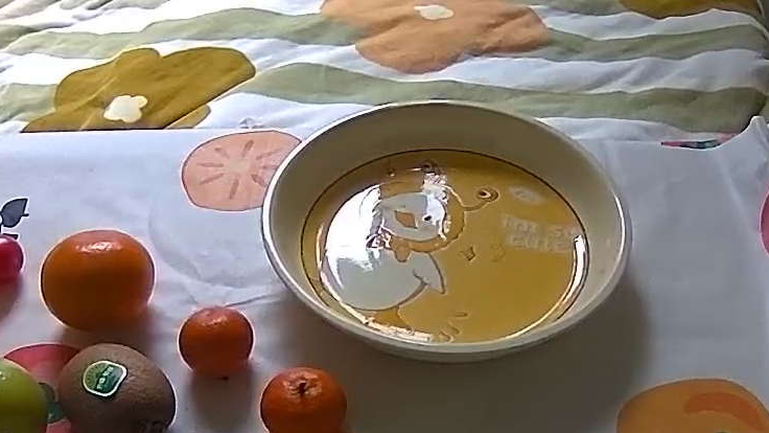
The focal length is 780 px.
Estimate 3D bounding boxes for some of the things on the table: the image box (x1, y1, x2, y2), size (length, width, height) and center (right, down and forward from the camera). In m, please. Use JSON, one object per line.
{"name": "orange fruit", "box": [179, 306, 254, 378], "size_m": [0.032, 0.025, 0.028], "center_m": [-0.081, 0.065, 0.371]}
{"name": "orange fruit", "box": [40, 229, 155, 333], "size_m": [0.060, 0.040, 0.045], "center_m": [-0.148, 0.037, 0.388]}
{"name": "yellow bowl", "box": [262, 101, 630, 361], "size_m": [0.185, 0.183, 0.025], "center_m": [0.035, 0.003, 0.437]}

